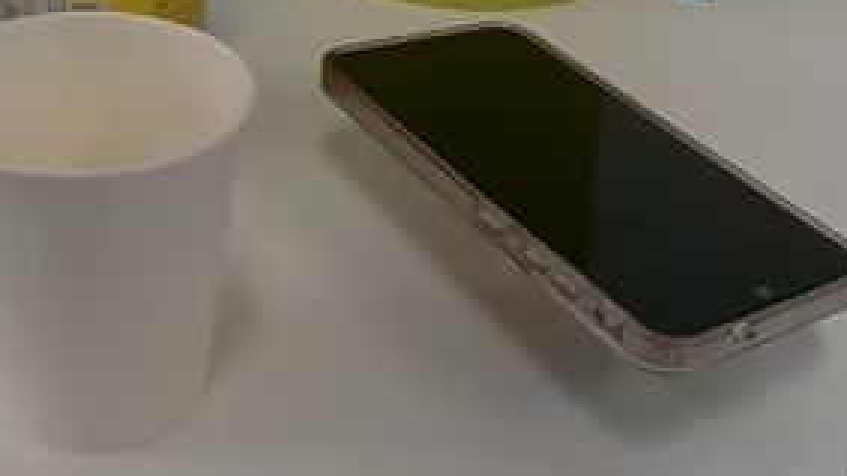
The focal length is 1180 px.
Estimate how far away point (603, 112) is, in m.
0.359
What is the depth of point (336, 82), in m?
0.361
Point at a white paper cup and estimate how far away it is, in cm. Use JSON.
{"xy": [85, 202], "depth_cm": 22.4}
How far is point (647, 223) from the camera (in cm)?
30.6
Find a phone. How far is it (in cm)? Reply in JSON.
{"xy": [641, 235], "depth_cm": 30.2}
